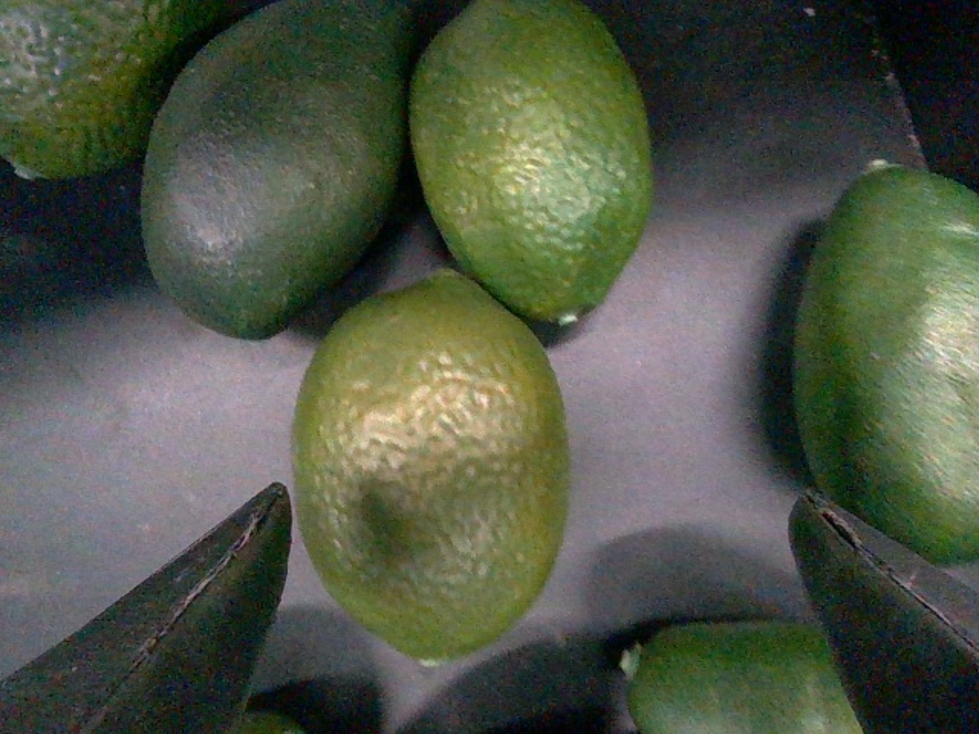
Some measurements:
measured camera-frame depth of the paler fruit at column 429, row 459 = 0.125m.
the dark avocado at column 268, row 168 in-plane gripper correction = Left by 0.056m, up by 0.042m.
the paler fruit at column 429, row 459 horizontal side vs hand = Left.
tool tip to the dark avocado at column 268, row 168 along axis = 0.061m.
